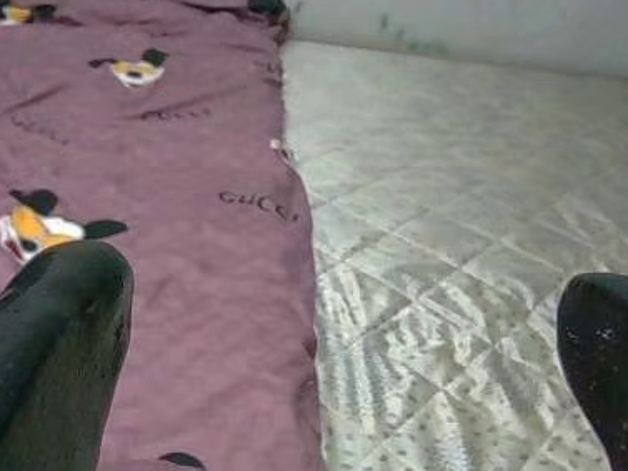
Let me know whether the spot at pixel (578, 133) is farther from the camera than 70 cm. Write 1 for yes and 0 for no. 1
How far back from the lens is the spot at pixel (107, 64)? 108.1 cm
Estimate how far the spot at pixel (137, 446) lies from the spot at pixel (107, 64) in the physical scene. 75.6 cm
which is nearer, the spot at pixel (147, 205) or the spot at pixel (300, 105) The spot at pixel (147, 205)
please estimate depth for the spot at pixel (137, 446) 49.7 cm
